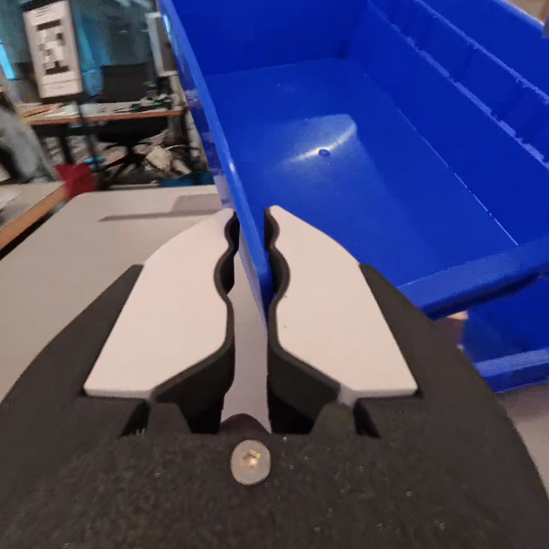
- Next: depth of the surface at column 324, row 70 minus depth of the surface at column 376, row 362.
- 23.9 cm.
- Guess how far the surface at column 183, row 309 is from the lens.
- 8.1 cm.
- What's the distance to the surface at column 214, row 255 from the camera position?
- 9.7 cm.
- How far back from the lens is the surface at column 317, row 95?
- 29.4 cm.
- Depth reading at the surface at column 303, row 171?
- 25.3 cm.
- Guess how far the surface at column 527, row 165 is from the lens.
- 21.3 cm.
